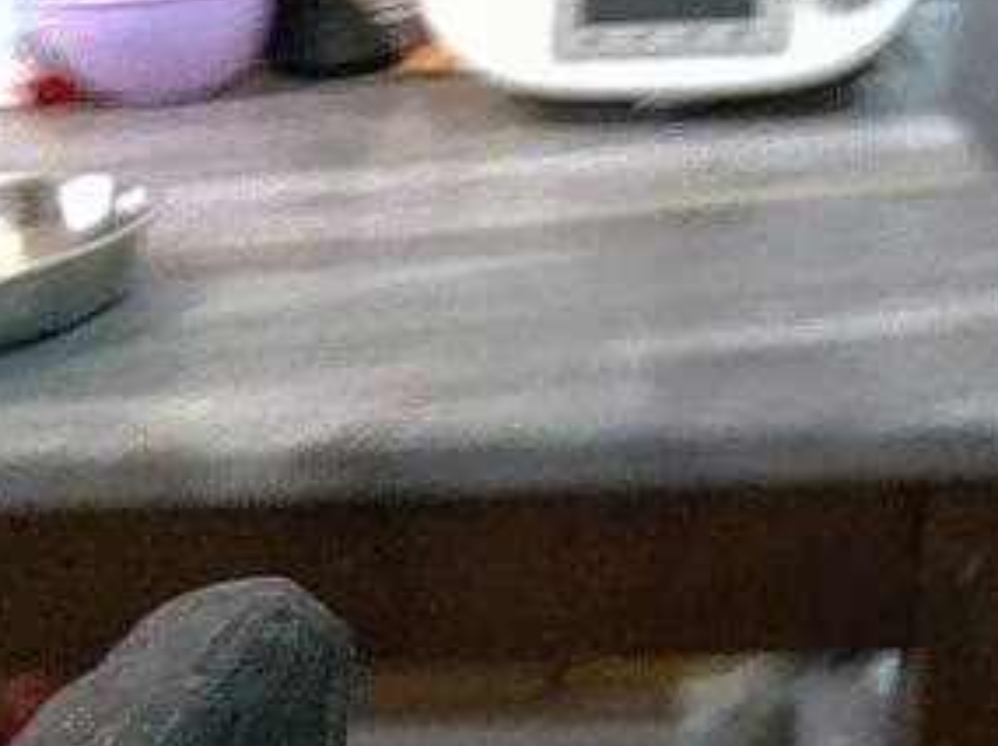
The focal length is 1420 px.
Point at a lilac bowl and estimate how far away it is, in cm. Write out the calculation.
Position in the image: (145, 40)
Opposite edges: (40, 36), (264, 36)
Apparent size = 264 - 40 = 224 px
Actual size ≈ 12.7 cm
Distance = focal length * actual size / apparent size = 1420 * 12.7 / 224 = 80.5 cm
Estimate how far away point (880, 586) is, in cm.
42.0
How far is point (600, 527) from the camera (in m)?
0.403
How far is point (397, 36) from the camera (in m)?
0.914
